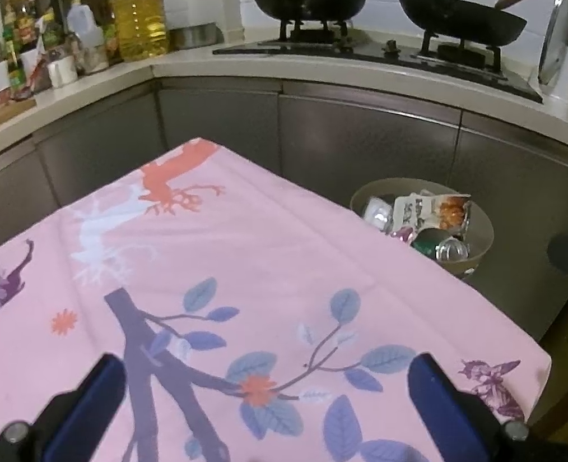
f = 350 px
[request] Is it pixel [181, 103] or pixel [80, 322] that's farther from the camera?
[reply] pixel [181, 103]
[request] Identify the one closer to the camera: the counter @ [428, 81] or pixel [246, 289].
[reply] pixel [246, 289]
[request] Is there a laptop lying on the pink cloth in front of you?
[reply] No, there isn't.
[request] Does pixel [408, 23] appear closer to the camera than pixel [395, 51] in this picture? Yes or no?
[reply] no
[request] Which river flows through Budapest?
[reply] The Danube
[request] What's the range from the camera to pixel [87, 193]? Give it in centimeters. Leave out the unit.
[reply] 74.4
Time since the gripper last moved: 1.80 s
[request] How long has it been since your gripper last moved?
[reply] It has been 1.80 s since my gripper last moved.
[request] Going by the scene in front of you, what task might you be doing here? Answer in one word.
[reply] Tidying
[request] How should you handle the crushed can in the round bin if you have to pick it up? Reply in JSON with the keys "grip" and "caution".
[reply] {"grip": "close gently around the can's sides", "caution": "avoid any sharp edges and don't tip the bin"}
